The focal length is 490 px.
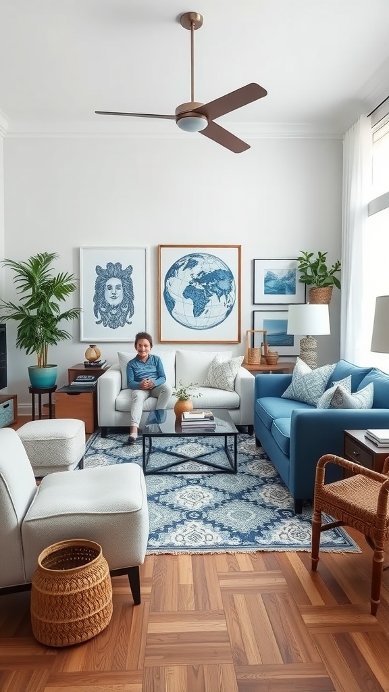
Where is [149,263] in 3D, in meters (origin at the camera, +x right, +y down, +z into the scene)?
(-0.52, -0.94, 5.59)

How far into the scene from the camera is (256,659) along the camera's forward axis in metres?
1.75

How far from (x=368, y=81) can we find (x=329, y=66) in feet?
1.63

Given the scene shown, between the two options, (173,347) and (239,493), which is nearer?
(239,493)

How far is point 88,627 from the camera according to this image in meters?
1.83

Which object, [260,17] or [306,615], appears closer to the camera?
[306,615]

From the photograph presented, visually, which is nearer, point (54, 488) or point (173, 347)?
point (54, 488)

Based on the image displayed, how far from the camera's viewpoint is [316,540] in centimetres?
235

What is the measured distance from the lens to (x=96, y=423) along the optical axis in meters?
5.03

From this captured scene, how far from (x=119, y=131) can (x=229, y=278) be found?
2.05 m

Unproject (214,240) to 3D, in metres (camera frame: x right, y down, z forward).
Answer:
(0.23, -1.21, 5.60)

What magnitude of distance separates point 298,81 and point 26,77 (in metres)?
2.46

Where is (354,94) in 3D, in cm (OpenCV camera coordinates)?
(156, -243, 471)

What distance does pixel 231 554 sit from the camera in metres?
2.50

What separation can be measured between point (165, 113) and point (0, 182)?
6.58 feet

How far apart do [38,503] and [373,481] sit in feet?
5.23

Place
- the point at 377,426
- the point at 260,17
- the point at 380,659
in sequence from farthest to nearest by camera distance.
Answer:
the point at 260,17 → the point at 377,426 → the point at 380,659

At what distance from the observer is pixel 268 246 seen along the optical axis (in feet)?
18.4

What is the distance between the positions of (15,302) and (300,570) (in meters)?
4.48

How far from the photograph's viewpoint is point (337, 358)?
18.6 ft

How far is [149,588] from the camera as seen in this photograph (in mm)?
2211

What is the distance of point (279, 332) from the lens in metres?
5.66

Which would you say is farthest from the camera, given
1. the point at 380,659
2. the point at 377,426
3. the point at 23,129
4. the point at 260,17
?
the point at 23,129
